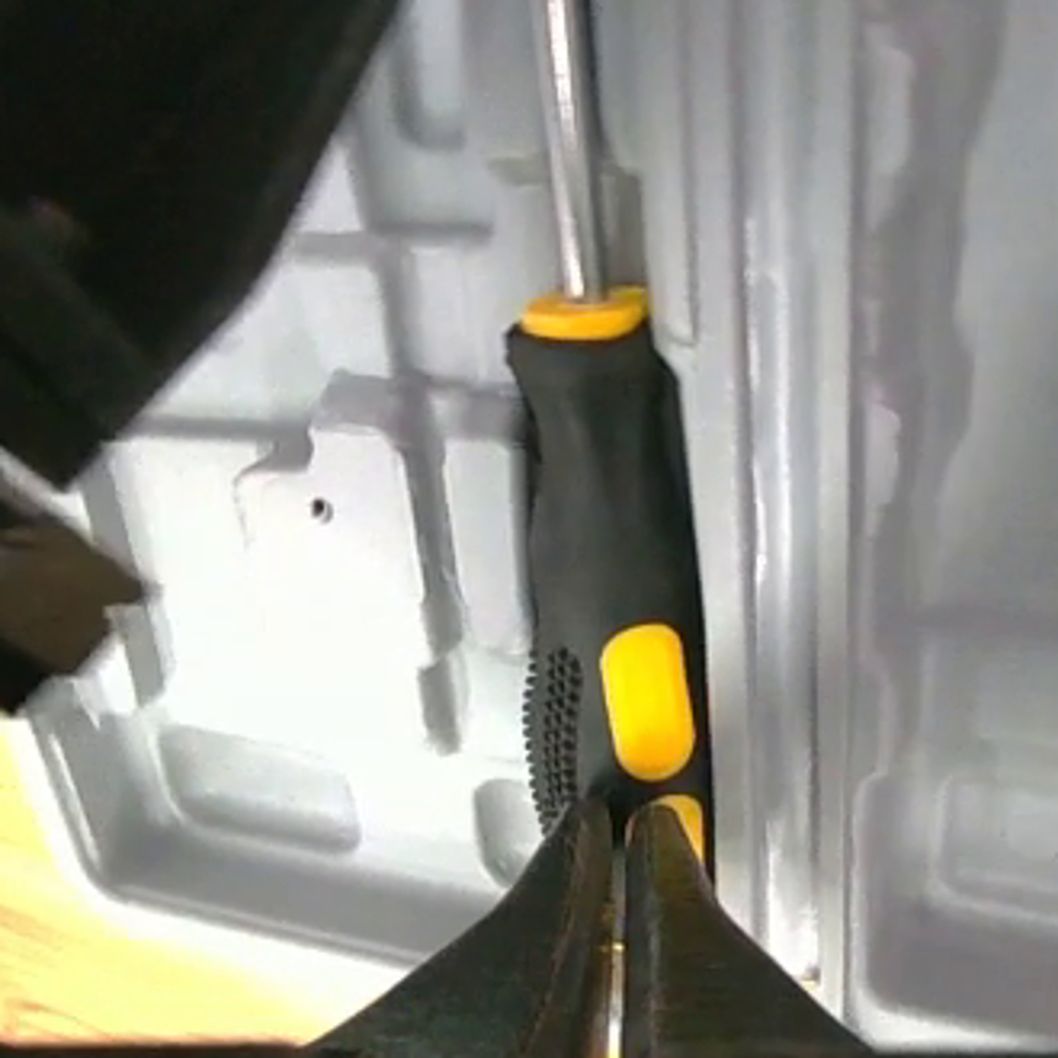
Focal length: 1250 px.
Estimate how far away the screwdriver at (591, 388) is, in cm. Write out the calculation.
Real span: about 1.7 cm
Opposite edges: (522, 392), (676, 384)
Apparent span = sqrt((676 - 522)^2 + (392 - 384)^2) = 154 px
Distance from the camera = focal length * real span / apparent span = 1250 * 1.7 / 154 = 13.8 cm
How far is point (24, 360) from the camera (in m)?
0.07
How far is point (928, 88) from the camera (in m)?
0.12
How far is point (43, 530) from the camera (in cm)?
6.3
